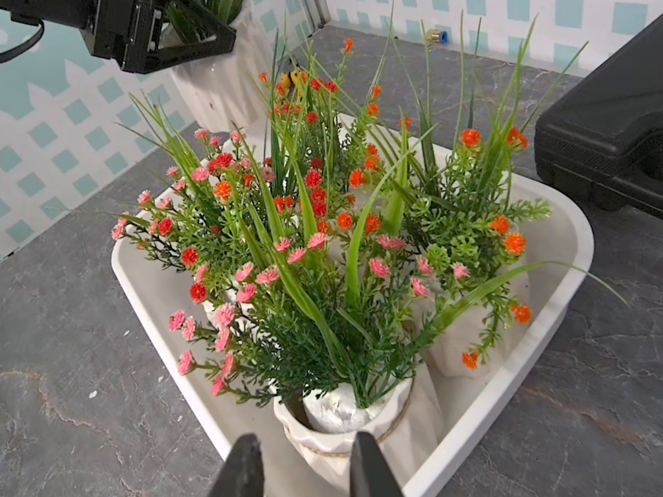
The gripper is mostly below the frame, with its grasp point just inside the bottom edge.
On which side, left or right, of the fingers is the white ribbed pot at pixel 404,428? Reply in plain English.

Compared with the jaws, the white ribbed pot at pixel 404,428 is off to the right.

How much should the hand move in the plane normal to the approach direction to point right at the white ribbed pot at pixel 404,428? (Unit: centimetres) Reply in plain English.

The in-plane displacement from the gripper axis to the white ribbed pot at pixel 404,428 amounts to 4.8 cm right and 10.4 cm down.

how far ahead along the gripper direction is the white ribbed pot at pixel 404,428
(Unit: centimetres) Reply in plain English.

Only counting the approach direction, the white ribbed pot at pixel 404,428 is forward of the fingertip plane by 9.6 cm.

